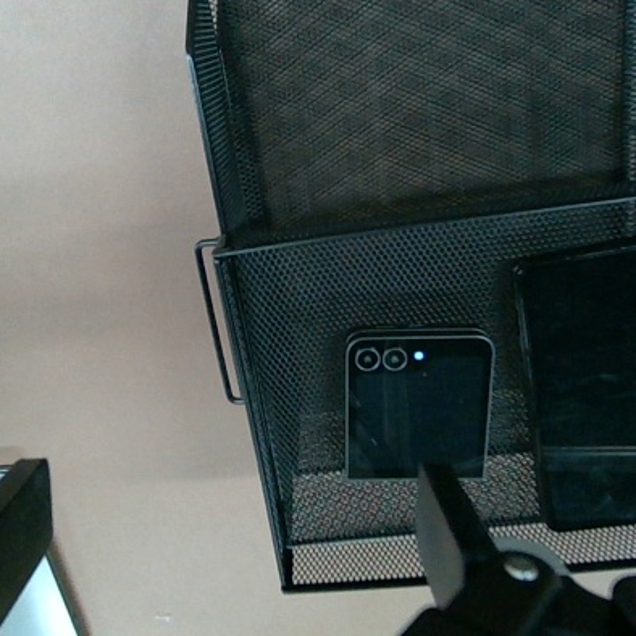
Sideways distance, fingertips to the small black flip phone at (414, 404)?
Right: 7.8 cm.

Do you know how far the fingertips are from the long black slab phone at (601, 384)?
Approximately 21.7 cm.

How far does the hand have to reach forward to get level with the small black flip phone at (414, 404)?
Approximately 14.1 cm.

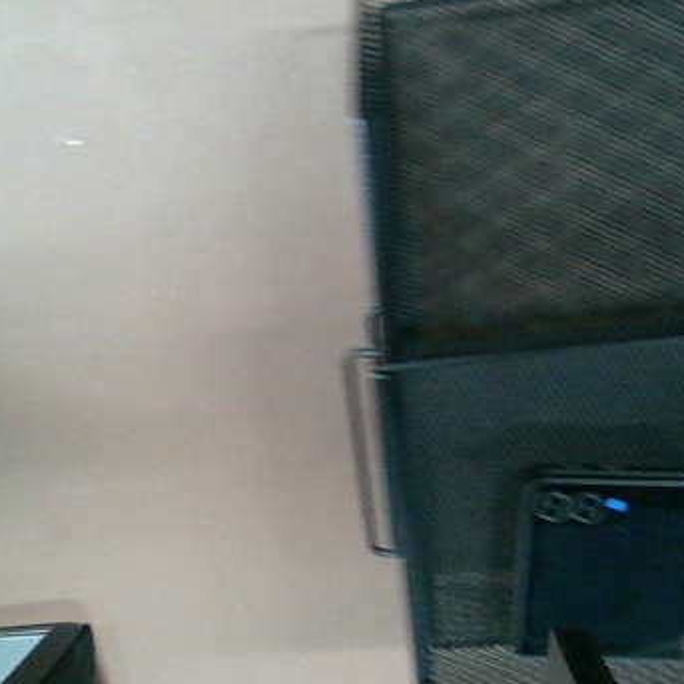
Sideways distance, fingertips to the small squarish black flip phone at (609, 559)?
Right: 10.3 cm.

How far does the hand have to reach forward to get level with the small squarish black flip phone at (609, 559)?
Approximately 13.9 cm.

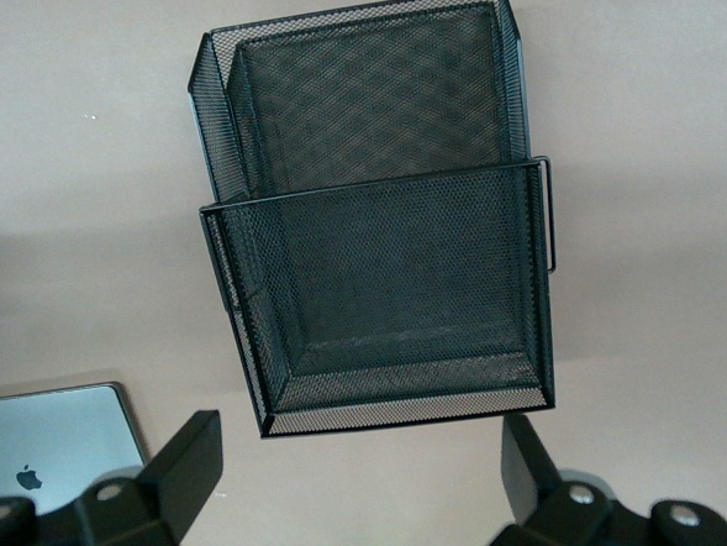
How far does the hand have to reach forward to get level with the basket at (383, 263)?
Approximately 35.0 cm.

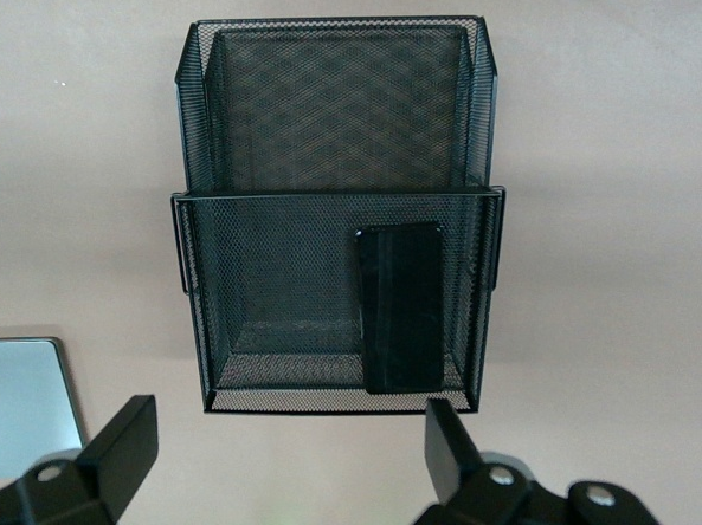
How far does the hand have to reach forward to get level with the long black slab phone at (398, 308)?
Approximately 22.2 cm.

